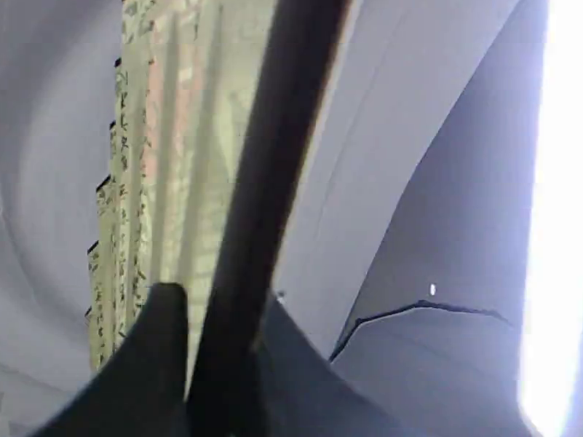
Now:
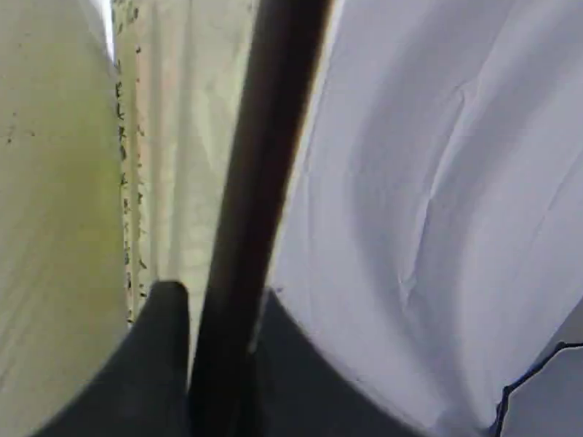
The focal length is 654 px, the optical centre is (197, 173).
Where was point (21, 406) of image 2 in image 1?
out of view
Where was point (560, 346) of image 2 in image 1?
[358, 322]
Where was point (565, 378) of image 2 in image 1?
[367, 349]
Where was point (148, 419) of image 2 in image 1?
on the gripper
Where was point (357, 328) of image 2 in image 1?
hidden
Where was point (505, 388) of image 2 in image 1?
hidden
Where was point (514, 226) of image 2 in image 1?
[299, 222]
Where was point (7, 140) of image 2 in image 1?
out of view
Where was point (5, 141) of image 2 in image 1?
out of view
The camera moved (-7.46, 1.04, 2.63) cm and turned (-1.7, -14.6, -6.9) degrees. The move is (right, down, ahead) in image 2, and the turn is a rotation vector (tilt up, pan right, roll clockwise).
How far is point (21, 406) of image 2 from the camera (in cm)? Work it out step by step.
Match in image 1: out of view, so can't triangulate
Depth by eye ≈ 30.8 cm
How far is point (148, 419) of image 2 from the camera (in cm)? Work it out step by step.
Match in image 1: it moves with the camera, so can't triangulate
Depth by eye ≈ 7.3 cm
